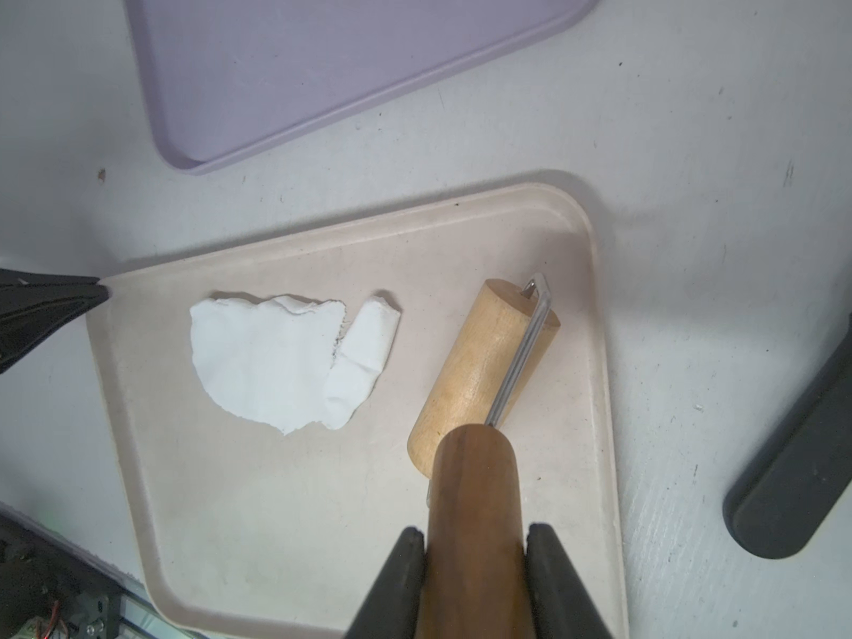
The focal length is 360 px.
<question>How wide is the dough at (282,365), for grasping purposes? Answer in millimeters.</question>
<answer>87</answer>
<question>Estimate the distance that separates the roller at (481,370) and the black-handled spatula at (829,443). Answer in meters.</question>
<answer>0.155</answer>
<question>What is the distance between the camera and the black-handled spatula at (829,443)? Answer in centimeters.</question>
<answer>15.7</answer>
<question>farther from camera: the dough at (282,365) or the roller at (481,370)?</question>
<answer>dough</answer>
